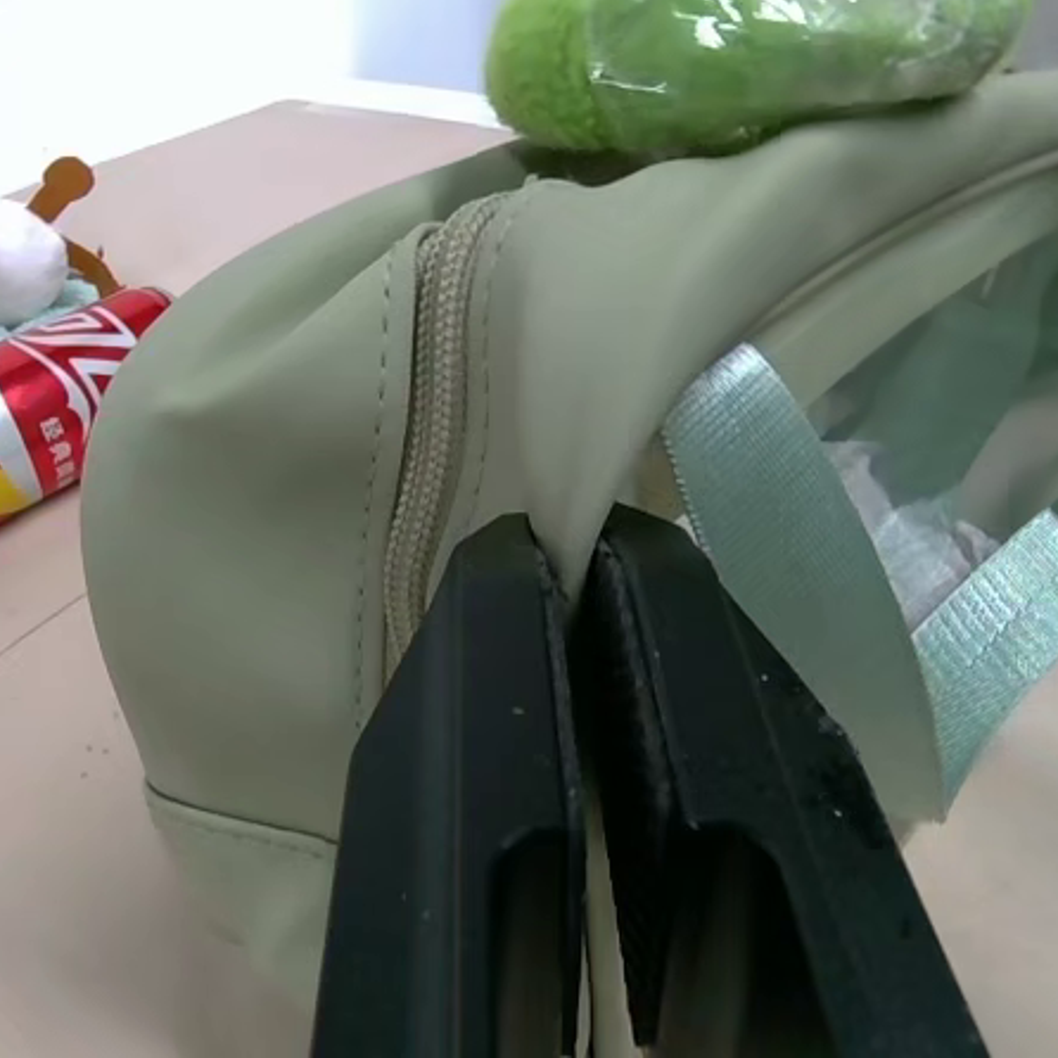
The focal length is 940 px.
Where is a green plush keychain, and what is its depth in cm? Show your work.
Pixel: (658, 51)
Opposite edges: (489, 54), (1011, 45)
Size in pixels = sqrt((1011 - 489)^2 + (54 - 45)^2) = 522 px
Physical size ≈ 6.9 cm
Distance = focal length * physical size / size in pixels = 940 * 6.9 / 522 = 12.4 cm
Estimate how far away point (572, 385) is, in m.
0.099
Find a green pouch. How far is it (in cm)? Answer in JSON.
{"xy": [852, 345], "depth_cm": 13.0}
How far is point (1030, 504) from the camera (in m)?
0.190
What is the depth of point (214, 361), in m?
0.123
